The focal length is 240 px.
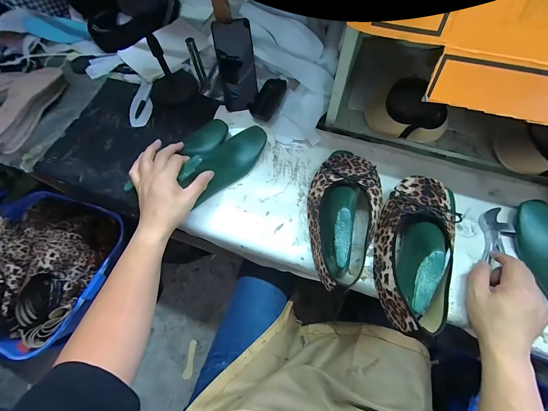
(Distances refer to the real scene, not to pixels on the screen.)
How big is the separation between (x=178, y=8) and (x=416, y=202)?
785mm

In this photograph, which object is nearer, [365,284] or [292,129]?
[365,284]

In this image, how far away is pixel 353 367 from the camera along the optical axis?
0.451m

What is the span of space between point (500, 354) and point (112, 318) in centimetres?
50.9

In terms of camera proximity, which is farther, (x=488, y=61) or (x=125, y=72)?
(x=125, y=72)

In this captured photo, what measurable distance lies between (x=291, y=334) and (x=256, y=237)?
256 mm

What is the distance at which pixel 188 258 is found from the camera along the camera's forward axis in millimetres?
1218

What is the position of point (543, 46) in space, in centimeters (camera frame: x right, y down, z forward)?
(30.1, -17.7, 26.4)

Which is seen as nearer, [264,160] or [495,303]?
[495,303]

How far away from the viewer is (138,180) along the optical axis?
39.5 centimetres

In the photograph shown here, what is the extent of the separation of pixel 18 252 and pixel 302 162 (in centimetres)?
87.3

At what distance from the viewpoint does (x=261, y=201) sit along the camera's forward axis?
46.2 cm

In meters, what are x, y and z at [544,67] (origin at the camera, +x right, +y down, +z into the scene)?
(0.301, -0.154, 0.263)

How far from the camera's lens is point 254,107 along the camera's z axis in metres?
0.541

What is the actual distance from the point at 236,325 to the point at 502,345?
1.353 ft

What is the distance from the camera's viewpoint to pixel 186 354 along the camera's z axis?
0.939 m

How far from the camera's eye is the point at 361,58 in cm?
56.4

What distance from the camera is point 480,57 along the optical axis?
0.913ft

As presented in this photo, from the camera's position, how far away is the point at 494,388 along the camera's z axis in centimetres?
29.6

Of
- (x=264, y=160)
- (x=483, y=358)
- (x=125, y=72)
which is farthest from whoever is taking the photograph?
(x=125, y=72)

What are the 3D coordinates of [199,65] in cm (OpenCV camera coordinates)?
(-16.1, -30.2, 51.1)

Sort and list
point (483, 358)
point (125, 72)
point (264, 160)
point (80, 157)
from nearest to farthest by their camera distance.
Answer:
point (483, 358), point (264, 160), point (80, 157), point (125, 72)

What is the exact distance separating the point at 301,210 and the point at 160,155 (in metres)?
0.267
